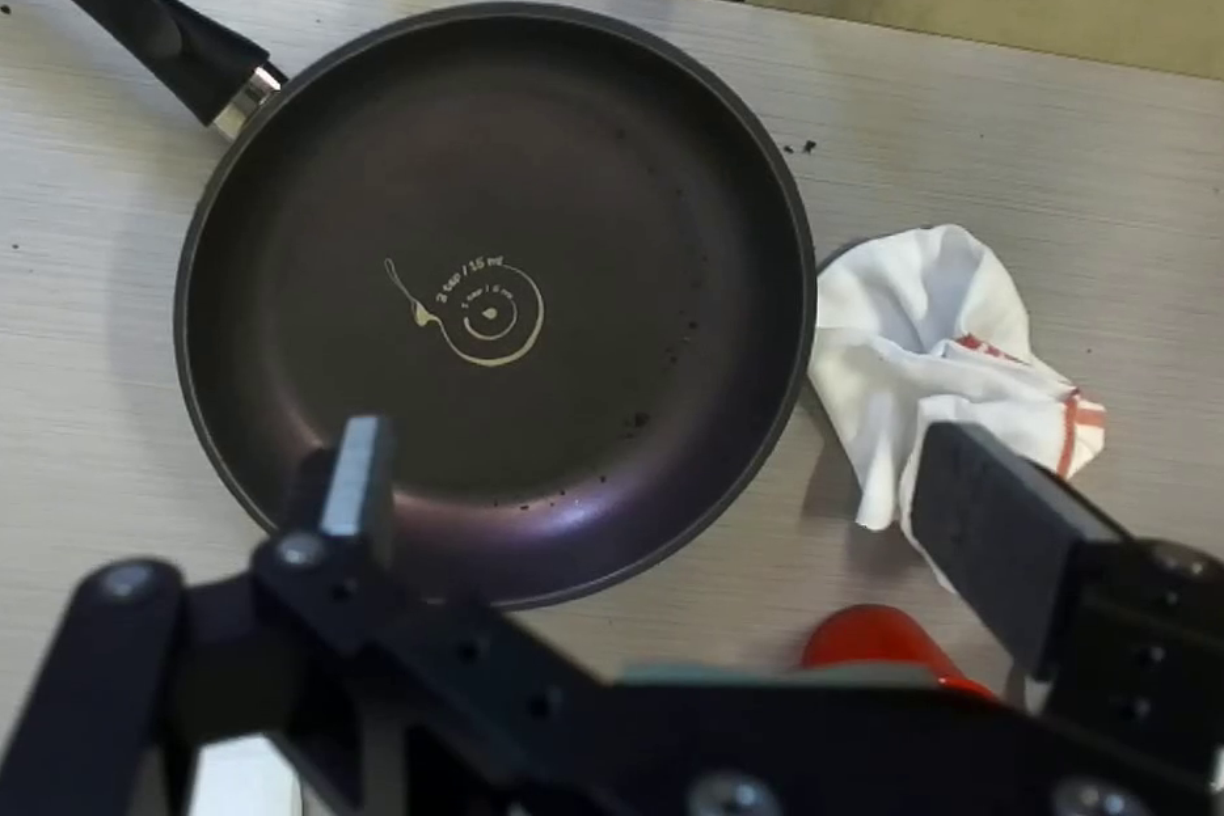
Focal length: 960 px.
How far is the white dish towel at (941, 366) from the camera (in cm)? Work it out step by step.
Real span ≈ 11.8 cm
Edges: (824, 406), (1028, 338)
Span in pixels = √((1028 − 824)² + (406 − 338)²) = 215 px
Depth = focal length × real span ÷ span in pixels = 960 × 11.8 ÷ 215 = 52.7 cm
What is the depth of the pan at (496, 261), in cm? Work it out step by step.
Real span ≈ 26.0 cm
Edges: (265, 525), (386, 26)
Span in pixels = √((386 − 265)² + (525 − 26)²) = 513 px
Depth = focal length × real span ÷ span in pixels = 960 × 26.0 ÷ 513 = 48.7 cm
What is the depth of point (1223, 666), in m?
0.092
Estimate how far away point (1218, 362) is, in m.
0.569
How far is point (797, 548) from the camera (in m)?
0.592
